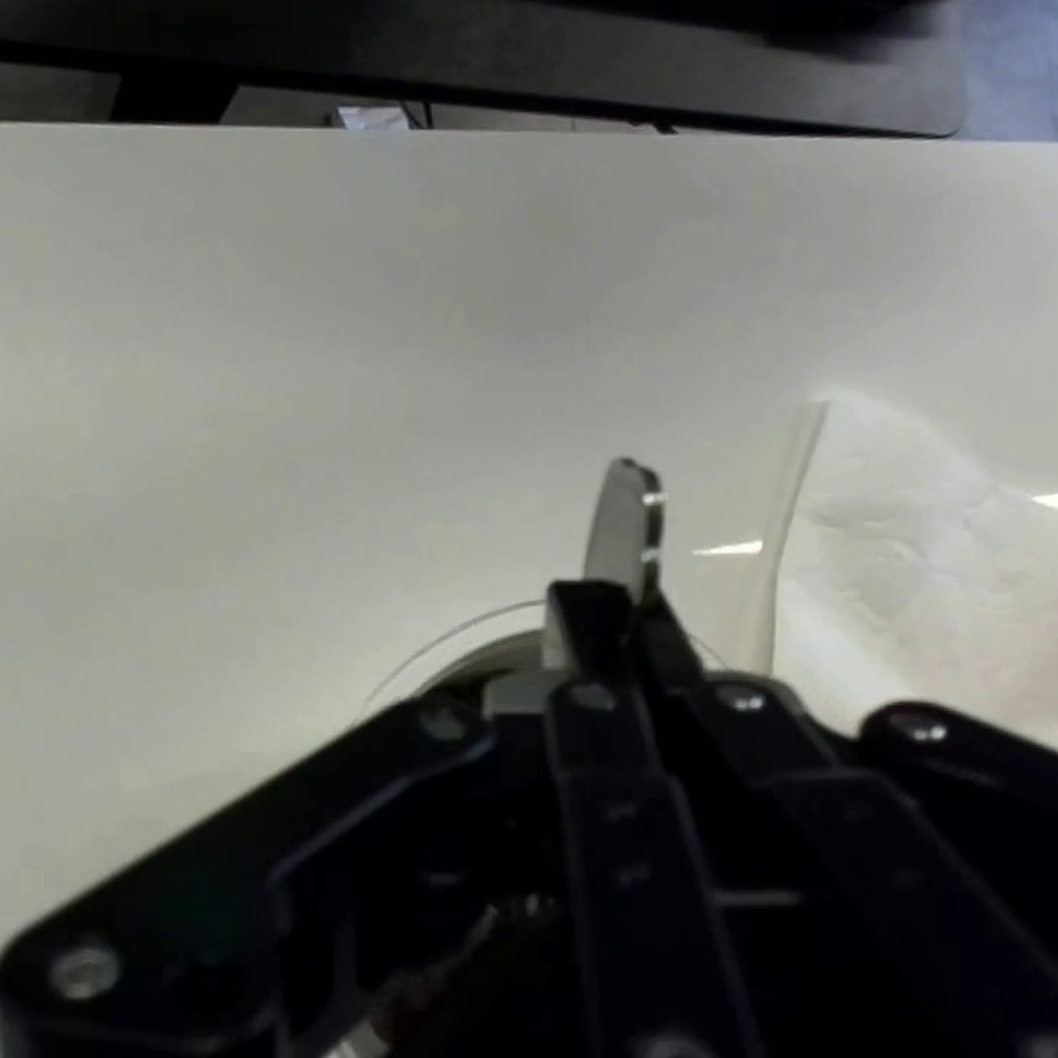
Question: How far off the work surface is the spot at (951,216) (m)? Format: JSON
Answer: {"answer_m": 0.000}

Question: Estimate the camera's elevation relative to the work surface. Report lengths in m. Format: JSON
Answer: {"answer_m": 0.297}

